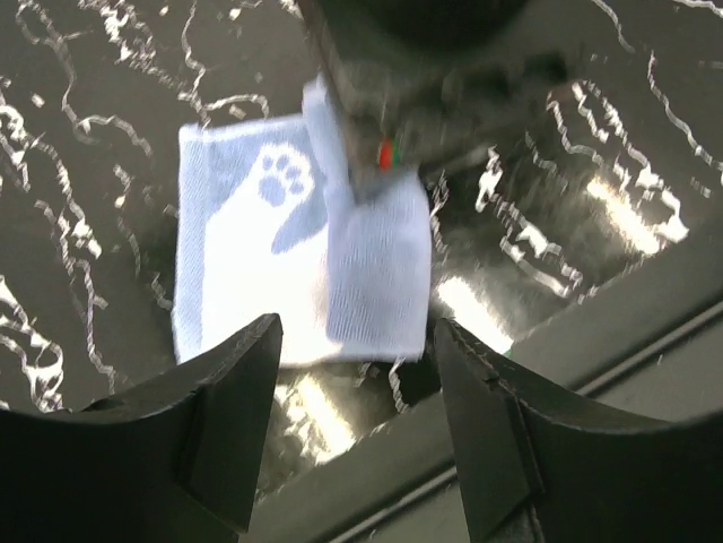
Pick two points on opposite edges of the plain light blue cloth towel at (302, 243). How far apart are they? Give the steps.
Physical span ≈ 16.2 cm
Edge pixels: (299, 365), (308, 83)
Span in pixels = √((308 - 299)² + (365 - 83)²) = 282 px
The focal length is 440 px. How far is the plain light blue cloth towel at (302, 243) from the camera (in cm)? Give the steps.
Depth = focal length · physical span / span in pixels = 440 · 16.2 / 282 = 25.3 cm
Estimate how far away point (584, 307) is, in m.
0.226
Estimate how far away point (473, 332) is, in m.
0.232
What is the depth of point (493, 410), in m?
0.090
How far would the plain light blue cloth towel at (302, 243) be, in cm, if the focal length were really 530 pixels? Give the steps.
Depth = focal length · physical span / span in pixels = 530 · 16.2 / 282 = 30.4 cm
